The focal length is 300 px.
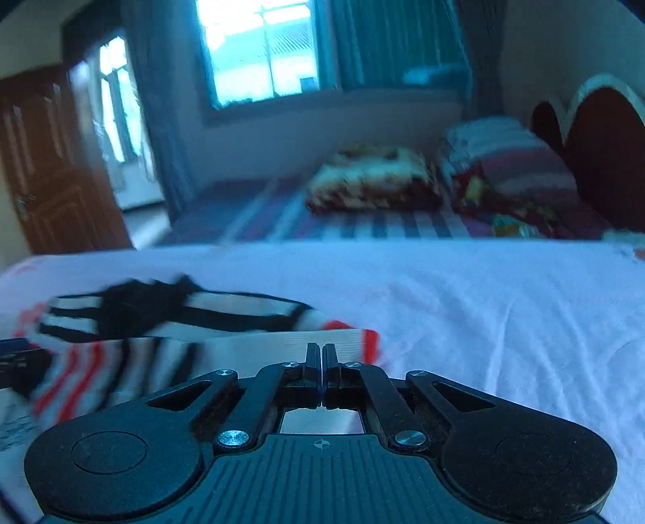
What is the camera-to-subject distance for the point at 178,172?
1648 millimetres

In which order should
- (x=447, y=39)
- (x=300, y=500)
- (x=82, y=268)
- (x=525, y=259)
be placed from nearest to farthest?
(x=300, y=500)
(x=525, y=259)
(x=82, y=268)
(x=447, y=39)

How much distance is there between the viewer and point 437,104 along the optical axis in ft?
4.533

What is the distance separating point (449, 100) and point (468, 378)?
1.713 meters

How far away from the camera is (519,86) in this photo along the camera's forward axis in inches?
46.02

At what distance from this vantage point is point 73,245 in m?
1.705

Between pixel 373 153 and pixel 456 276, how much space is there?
4.086ft

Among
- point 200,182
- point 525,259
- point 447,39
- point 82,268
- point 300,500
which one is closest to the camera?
point 300,500

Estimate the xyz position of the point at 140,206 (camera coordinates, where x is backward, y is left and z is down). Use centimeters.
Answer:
(-318.2, 229.3, -88.8)

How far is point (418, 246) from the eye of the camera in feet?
0.959

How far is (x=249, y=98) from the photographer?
5.272 ft

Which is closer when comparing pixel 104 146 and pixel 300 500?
pixel 300 500

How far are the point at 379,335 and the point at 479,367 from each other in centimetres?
7.1

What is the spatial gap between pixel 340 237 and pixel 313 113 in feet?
3.197

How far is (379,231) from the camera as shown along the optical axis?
949 mm

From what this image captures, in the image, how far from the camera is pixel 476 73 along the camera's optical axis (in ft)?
3.900

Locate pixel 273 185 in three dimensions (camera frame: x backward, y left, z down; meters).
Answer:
(-1.580, 0.275, -0.506)

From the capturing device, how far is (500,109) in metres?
1.271

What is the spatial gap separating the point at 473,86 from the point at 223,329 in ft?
5.695

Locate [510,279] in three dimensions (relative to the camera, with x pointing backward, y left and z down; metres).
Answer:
(-0.229, -0.164, 0.001)

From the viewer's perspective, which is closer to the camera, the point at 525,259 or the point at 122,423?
the point at 122,423

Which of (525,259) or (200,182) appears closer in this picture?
(525,259)

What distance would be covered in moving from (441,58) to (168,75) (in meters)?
1.647
